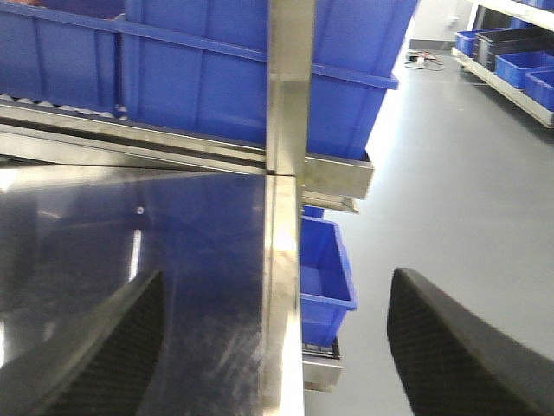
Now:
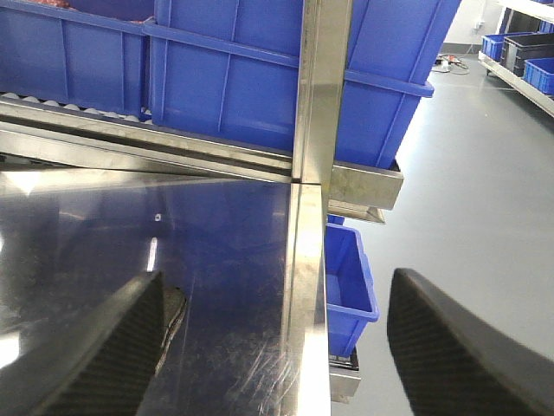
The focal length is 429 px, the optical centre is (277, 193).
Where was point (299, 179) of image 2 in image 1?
[274, 171]
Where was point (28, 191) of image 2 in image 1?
[5, 188]
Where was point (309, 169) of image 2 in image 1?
[282, 161]
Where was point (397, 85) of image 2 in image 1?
[363, 78]
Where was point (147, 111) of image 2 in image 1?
[122, 107]
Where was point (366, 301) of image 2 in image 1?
[345, 290]
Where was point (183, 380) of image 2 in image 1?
[161, 361]
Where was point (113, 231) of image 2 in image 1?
[90, 225]
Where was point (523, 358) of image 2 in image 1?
on the gripper
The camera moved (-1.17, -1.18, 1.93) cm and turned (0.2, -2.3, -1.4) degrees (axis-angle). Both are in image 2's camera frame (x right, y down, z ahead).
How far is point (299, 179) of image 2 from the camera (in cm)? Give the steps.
In image 1: (274, 171)
Lens distortion: small
Corrected for the turn = (274, 171) rotated by (-0.2, 2.3, 1.4) degrees = (292, 173)
Parallax in x = 292 - 299 = -7 px, too small to triangulate
Estimated depth ≈ 70.0 cm
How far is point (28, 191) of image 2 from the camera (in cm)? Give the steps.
In image 1: (5, 188)
Lens distortion: small
Corrected for the turn = (5, 188) rotated by (-0.2, 2.3, 1.4) degrees = (29, 183)
Parallax in y = 183 - 191 = -8 px, too small to triangulate
Estimated depth ≈ 63.9 cm
